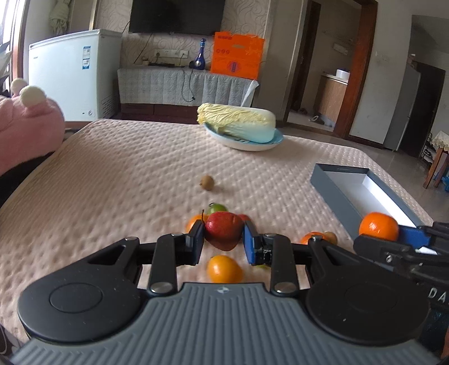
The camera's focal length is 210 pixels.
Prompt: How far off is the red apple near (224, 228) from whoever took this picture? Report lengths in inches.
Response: 5.4 inches

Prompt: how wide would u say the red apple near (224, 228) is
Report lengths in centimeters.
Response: 2.7 centimeters

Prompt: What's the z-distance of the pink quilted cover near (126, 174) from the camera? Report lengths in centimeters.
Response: 33.2 centimeters

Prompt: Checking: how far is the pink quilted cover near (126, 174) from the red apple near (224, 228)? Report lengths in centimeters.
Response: 25.9 centimeters

